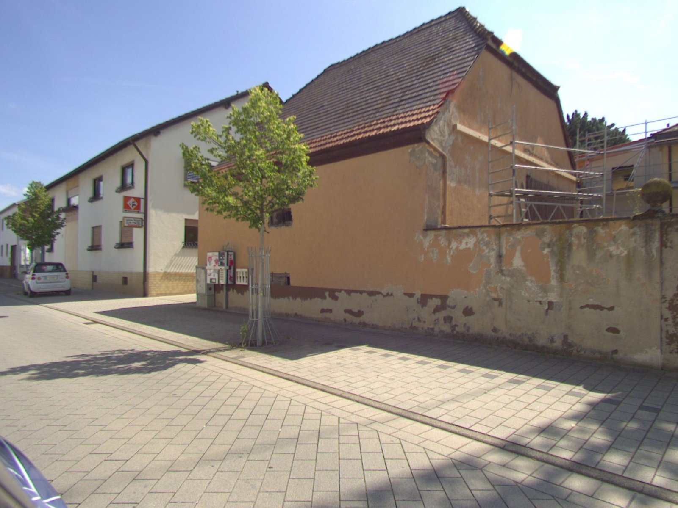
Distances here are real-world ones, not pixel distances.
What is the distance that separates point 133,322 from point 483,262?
879 cm

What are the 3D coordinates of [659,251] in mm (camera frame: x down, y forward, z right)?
(-38, 5750, 4481)

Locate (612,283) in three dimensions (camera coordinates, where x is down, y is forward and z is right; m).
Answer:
(0.43, 6.15, 4.07)

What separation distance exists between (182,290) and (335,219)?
11987mm

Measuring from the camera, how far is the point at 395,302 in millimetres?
9045

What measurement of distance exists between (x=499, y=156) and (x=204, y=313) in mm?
9155

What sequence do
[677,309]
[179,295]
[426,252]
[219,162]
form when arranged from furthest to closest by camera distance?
[219,162] > [179,295] > [426,252] > [677,309]

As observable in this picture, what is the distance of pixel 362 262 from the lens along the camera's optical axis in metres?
9.73

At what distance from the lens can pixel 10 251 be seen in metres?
46.0

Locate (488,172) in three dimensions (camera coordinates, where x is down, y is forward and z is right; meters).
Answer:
(-1.98, 10.33, 3.72)

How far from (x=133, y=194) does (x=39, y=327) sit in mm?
11212

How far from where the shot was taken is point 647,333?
19.2ft

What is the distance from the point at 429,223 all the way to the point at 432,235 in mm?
355

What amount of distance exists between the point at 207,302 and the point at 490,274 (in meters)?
9.96

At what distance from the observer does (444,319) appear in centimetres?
814

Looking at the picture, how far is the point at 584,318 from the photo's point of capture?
6415 mm

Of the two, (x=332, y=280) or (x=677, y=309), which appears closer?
(x=677, y=309)

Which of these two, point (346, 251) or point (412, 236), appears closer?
point (412, 236)

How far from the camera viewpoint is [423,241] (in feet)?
28.1

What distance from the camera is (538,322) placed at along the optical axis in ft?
22.7

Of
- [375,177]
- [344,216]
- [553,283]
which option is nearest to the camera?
[553,283]

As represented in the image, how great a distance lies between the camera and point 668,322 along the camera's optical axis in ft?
18.7

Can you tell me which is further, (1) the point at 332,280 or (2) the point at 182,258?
(2) the point at 182,258
